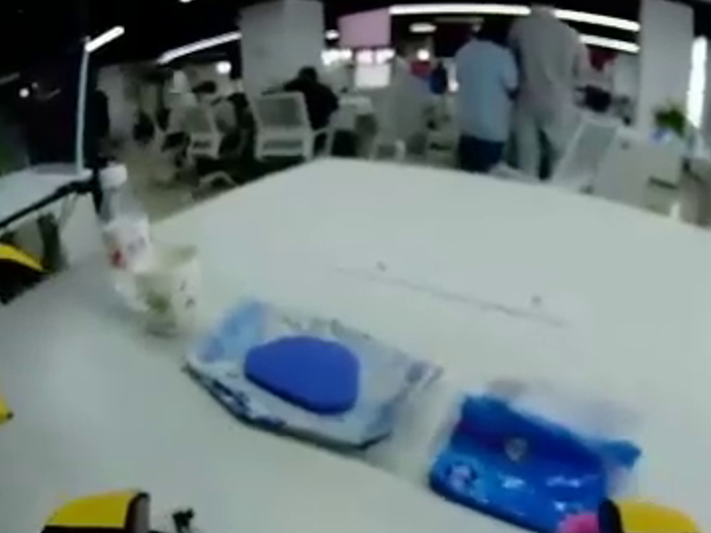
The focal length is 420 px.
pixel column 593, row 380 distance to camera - 13 in.
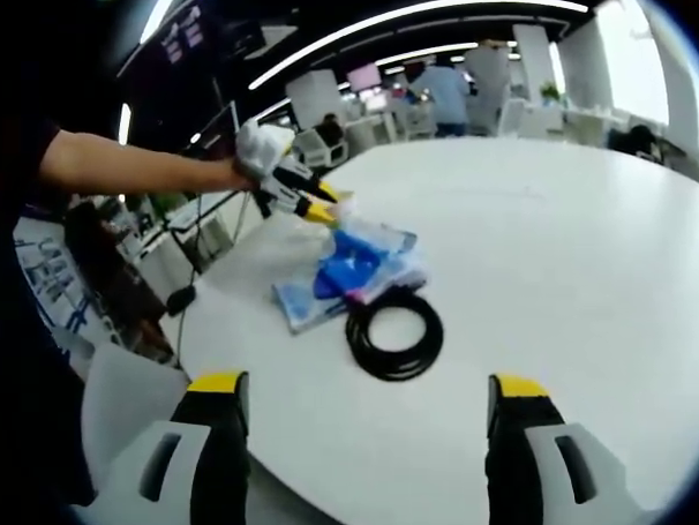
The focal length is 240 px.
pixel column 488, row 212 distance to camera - 15 in.
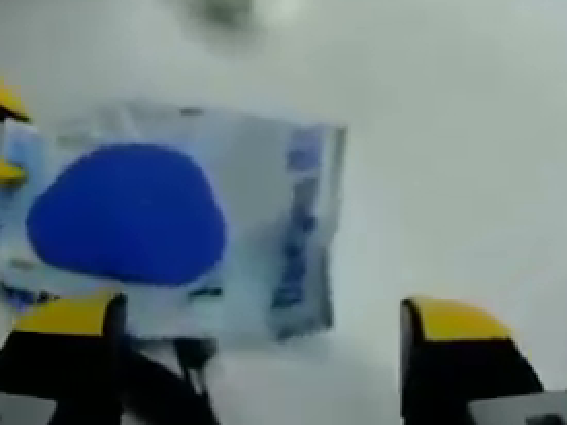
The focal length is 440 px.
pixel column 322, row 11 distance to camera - 11 in.
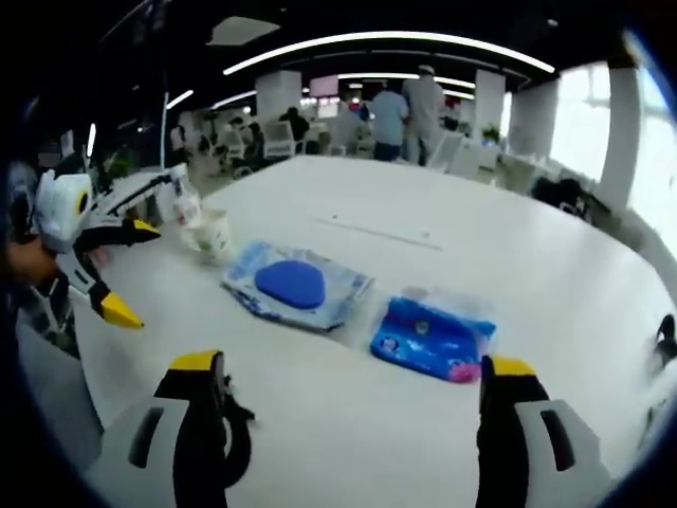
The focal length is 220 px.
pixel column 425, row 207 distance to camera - 21 in.
